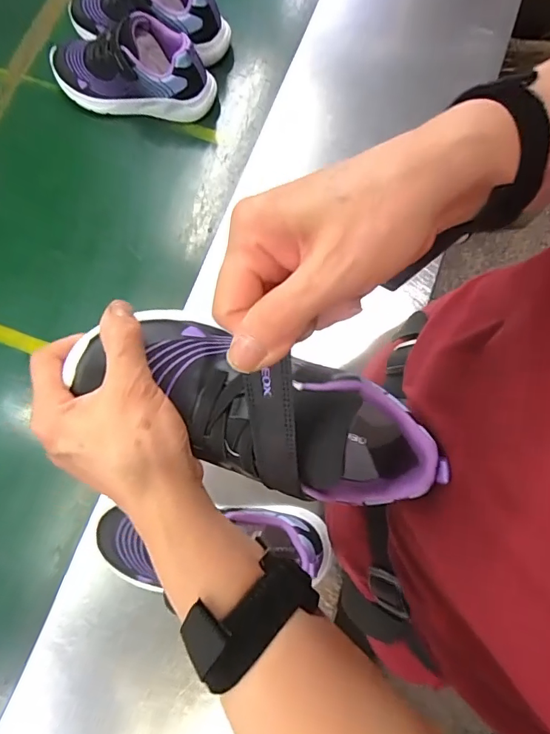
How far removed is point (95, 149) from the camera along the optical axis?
2.084ft

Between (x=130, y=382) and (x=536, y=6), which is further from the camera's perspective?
(x=536, y=6)

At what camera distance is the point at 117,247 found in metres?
0.595

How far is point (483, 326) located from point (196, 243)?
0.411m

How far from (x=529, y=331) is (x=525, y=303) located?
24 mm

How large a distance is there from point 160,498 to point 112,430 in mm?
41

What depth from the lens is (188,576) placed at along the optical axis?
206mm

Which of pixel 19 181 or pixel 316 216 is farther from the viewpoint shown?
pixel 19 181

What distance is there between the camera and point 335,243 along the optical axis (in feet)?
0.521

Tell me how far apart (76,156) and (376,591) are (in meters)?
0.652

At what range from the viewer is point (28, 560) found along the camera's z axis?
53.7 centimetres

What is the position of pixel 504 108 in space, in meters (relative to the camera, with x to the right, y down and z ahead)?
(0.094, -0.106, 0.182)

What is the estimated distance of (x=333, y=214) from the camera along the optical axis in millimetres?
161

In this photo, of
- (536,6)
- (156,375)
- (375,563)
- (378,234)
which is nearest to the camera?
(378,234)

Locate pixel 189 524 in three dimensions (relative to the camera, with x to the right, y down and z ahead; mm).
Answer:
(-40, 74, 214)

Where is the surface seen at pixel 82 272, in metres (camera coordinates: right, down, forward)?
(-0.247, -0.121, 0.584)

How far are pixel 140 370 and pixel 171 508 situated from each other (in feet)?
0.230

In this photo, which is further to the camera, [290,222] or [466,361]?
[466,361]

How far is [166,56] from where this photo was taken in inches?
23.72

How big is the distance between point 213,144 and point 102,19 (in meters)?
0.232

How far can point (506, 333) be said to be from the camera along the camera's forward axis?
0.827 ft

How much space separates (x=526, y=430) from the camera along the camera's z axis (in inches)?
8.06

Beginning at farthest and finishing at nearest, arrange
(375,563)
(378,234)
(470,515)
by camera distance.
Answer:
(375,563)
(470,515)
(378,234)
